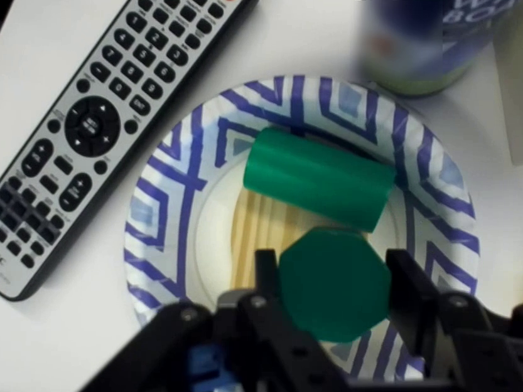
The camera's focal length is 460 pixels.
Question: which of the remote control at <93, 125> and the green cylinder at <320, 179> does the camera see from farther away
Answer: the remote control

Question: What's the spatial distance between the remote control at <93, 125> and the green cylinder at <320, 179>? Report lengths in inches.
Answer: around 4.5 in

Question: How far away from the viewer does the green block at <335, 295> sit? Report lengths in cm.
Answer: around 16.1 cm

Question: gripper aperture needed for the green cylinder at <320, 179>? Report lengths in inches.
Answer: around 1.2 in

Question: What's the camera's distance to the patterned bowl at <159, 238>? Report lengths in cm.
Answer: around 21.6 cm

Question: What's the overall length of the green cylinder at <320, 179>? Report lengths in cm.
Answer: around 6.2 cm

